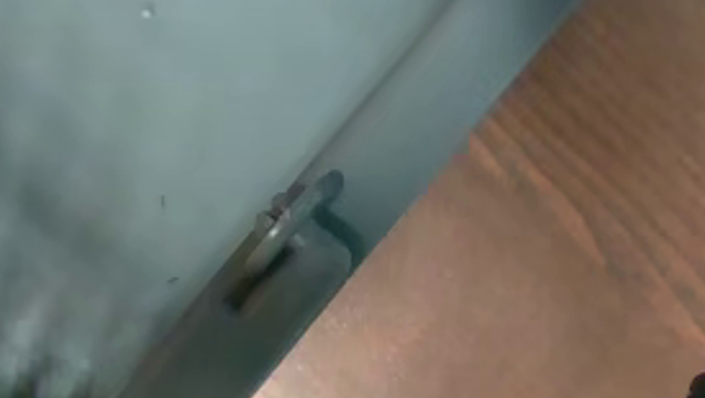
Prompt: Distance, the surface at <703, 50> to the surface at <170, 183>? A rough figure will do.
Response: 11 inches

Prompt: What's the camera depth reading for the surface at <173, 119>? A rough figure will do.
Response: 16 inches

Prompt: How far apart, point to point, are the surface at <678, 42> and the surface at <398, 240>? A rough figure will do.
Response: 7 inches

